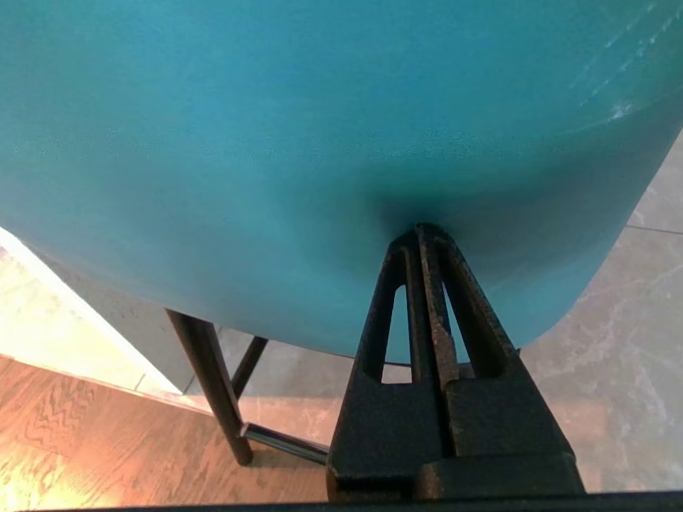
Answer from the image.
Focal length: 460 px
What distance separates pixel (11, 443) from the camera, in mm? 879
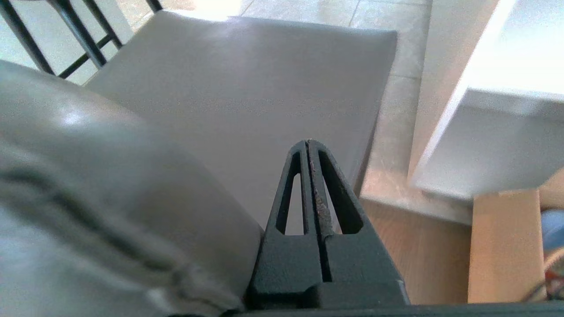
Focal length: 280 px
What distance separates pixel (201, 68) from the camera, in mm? 333
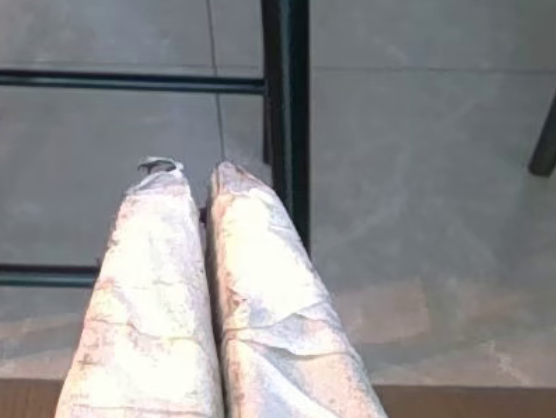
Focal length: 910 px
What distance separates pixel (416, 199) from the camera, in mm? 1215
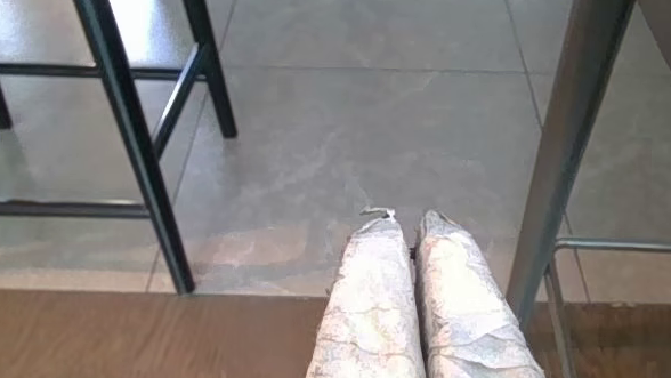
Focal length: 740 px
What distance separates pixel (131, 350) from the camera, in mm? 949
